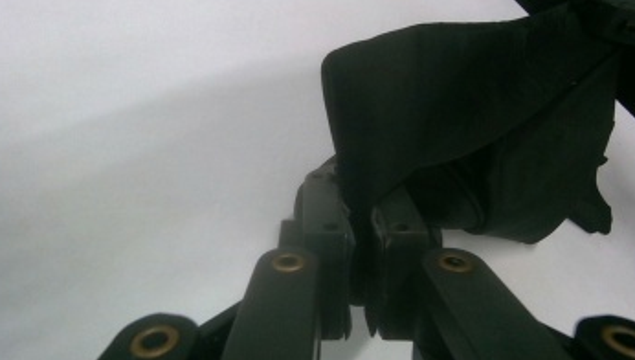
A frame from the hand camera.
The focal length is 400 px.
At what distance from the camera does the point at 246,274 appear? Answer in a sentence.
The point at 246,274 is at a depth of 19.9 cm.
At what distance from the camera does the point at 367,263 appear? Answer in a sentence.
The point at 367,263 is at a depth of 9.1 cm.
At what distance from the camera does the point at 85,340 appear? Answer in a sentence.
The point at 85,340 is at a depth of 15.8 cm.
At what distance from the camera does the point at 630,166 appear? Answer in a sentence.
The point at 630,166 is at a depth of 43.9 cm.
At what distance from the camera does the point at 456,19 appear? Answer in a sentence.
The point at 456,19 is at a depth of 43.6 cm.
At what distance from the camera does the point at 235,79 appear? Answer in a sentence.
The point at 235,79 is at a depth of 26.0 cm.
